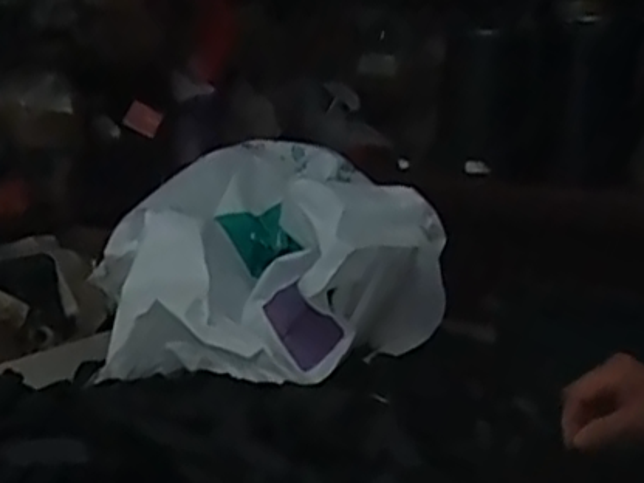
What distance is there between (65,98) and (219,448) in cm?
196.0

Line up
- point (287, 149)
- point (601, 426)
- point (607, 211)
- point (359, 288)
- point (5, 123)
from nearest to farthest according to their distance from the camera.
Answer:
point (601, 426) < point (359, 288) < point (287, 149) < point (607, 211) < point (5, 123)

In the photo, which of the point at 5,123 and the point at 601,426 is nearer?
the point at 601,426

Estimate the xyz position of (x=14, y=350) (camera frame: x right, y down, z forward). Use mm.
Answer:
(-804, 285, 2336)

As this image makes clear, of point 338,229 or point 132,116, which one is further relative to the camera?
point 132,116

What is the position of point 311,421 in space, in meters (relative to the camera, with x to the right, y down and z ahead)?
(-0.008, 0.140, 0.696)

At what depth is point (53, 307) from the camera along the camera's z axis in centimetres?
241.7

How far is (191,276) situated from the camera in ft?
2.671

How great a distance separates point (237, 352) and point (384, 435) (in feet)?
0.484

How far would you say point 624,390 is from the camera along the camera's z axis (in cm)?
73.5

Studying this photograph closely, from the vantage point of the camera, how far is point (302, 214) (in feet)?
2.677

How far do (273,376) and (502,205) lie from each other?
68.1cm

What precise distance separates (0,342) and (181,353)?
65.45 inches

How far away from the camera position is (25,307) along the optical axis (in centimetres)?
236.5

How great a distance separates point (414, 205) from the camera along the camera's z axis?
33.21 inches

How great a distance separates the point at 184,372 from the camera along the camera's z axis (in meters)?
0.820

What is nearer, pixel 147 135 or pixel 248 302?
pixel 248 302

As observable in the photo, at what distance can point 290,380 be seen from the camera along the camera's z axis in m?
0.779

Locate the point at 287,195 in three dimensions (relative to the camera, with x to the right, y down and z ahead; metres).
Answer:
(-0.032, -0.042, 0.826)

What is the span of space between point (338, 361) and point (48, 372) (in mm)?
403

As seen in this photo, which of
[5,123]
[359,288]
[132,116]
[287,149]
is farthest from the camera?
[132,116]

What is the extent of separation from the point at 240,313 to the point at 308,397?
0.128m

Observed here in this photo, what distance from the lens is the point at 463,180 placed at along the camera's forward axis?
131.0 centimetres
